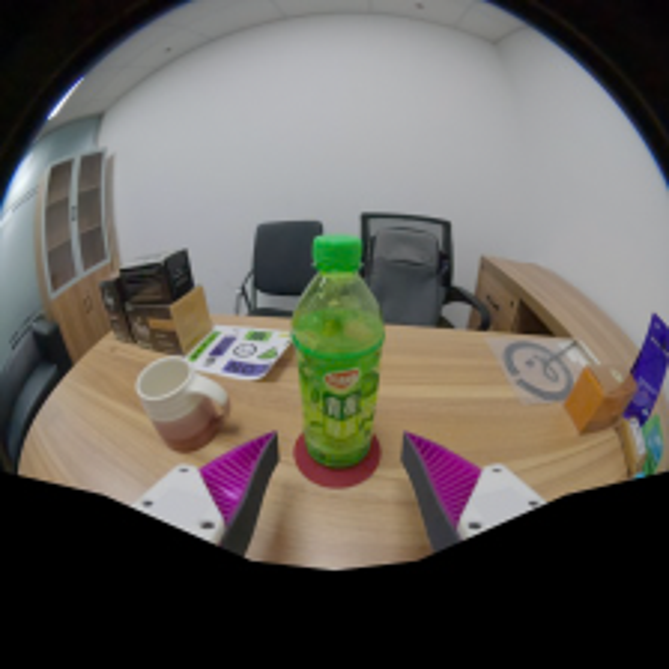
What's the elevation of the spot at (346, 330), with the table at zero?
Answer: Its height is 6.1 inches.
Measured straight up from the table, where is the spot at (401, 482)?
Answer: It's 0.0 inches up.
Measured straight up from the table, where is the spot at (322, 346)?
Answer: Its height is 5.7 inches.
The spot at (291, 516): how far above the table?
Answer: Its height is 0.0 inches.
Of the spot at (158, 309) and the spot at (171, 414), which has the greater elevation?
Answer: The spot at (158, 309) is higher.
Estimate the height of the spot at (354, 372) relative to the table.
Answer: It's 5.0 inches up.
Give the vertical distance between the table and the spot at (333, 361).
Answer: It's 5.3 inches up.
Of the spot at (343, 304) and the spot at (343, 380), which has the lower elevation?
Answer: It's the spot at (343, 380).
